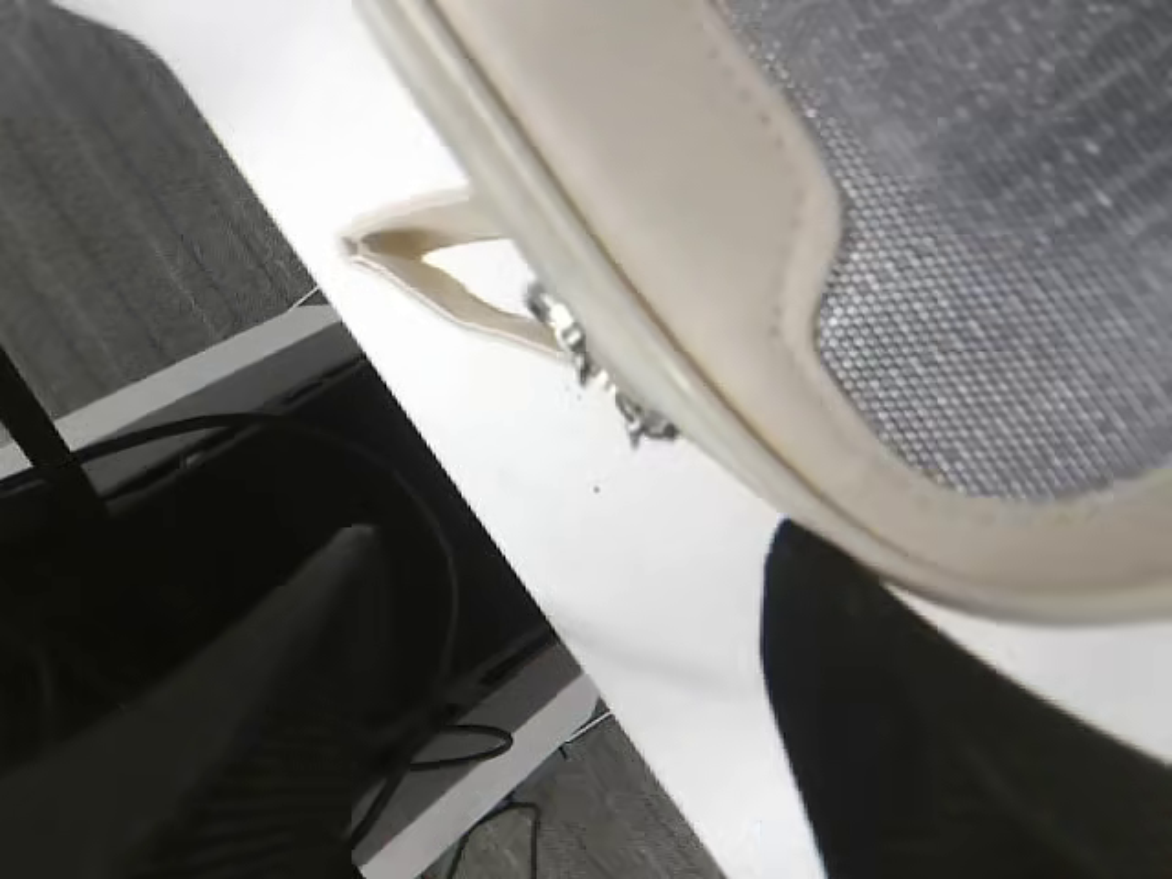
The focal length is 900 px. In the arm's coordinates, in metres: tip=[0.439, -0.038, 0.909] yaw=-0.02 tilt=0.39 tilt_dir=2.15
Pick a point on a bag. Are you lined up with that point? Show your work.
Bag: pixel (852, 242)
Where the gripper would land: (672, 457)
Gap right in the picture ≈ 0.033 m
Gap up in the picture ≈ 0.046 m
Picture right, in the arm's axes = (cos(yaw), sin(yaw)) = (cos(-0.02), sin(-0.02)) = (1.000, -0.020)
Picture up, in the arm's axes = (-sin(yaw), cos(yaw)) = (0.020, 1.000)
Move = gap right · picture right + gap up · picture up = 0.033 · (1.000, -0.020) + 0.046 · (0.020, 1.000) = (0.034, 0.045) m
Goal = tip + move = (0.439, -0.038) + (0.034, 0.045) = (0.473, 0.007) m
Length of the move = √(0.034² + 0.045²) = 0.056 m
Lined up (within 0.02 m)? 0.056 ≥ 0.02, so no
